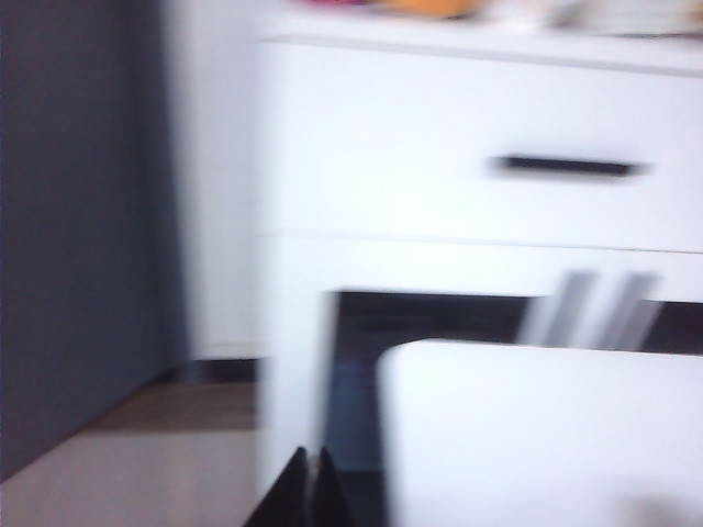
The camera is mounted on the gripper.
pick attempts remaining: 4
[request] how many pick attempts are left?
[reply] There are 4 pick attempts left.
[request] So how far is the spot seen at (549,429) from the surface at (539,26)?
[reply] 37.5 centimetres
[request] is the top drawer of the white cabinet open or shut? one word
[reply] Shut
[request] what depth is the spot seen at (549,429) at
[reply] 48.0 centimetres
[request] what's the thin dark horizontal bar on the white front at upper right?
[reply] It looks like a drawer handle.
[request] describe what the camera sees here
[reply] A blurry indoor view of a white cabinet with a dark handle and dark openings, a white rounded-corner surface in front of it, a dark grey panel on the left, and dark gripper tips at the bottom edge.
[request] Tell me by how much the surface at (170,441) is farther from the camera than the surface at (475,119).
[reply] 87.2 centimetres
[request] Which is farther from the spot the photo was taken from, the surface at (126,437) or the surface at (671,326)?
[reply] The surface at (126,437)
